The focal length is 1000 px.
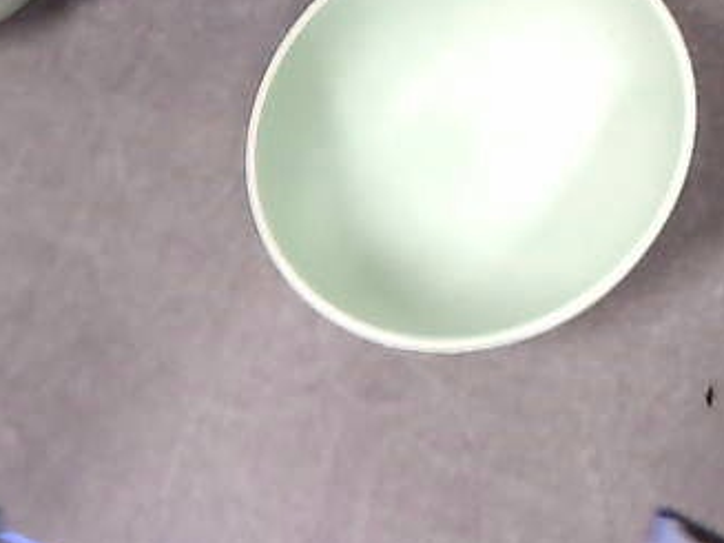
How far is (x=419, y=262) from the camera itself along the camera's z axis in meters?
0.353

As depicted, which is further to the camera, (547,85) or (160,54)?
(160,54)

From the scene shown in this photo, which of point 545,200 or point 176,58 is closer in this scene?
point 545,200

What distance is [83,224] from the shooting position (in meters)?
0.402

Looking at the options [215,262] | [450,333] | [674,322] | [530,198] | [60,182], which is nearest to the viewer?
[450,333]

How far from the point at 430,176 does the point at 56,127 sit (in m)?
0.165

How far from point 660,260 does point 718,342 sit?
0.033 meters

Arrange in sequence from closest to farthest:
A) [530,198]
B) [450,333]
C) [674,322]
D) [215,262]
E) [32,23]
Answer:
[450,333]
[674,322]
[530,198]
[215,262]
[32,23]

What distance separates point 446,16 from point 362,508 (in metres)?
0.172

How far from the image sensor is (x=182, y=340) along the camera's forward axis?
37.5 cm

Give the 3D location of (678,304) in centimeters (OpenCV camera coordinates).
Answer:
(10.3, 1.1, 32.8)

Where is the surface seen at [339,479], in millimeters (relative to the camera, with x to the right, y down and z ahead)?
(-8, 72, 341)

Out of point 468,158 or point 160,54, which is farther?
point 160,54

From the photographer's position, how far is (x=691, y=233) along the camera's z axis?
0.334 m

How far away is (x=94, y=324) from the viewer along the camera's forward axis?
0.387 metres

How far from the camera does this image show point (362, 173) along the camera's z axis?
0.365m

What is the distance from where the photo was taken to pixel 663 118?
0.304m

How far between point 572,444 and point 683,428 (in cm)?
3.4

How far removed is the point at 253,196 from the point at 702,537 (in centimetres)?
23.9

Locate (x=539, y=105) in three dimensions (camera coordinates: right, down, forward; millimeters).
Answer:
(62, -58, 357)

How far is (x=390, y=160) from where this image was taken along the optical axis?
366 millimetres

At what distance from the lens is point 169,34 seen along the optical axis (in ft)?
1.376
